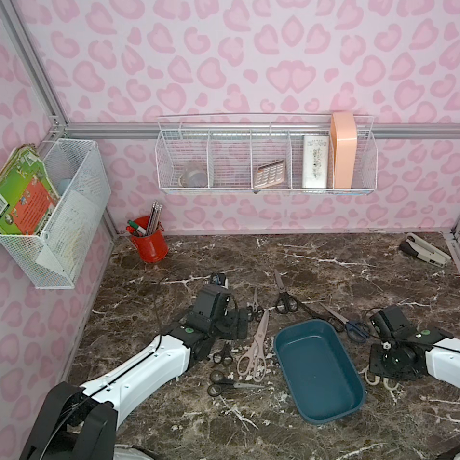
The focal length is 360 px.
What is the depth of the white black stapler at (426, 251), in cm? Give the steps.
Edges: (406, 239), (447, 263)
Actual span ≈ 14.3 cm
Apparent span = √((447 - 406)² + (263 - 239)²) = 48 px
Depth = focal length × actual span / apparent span = 360 × 14.3 / 48 = 107.2 cm
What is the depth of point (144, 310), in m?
1.045
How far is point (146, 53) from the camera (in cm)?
84.8
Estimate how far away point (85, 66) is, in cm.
86.2
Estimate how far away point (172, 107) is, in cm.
94.9
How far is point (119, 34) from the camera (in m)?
0.816
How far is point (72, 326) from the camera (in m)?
1.043
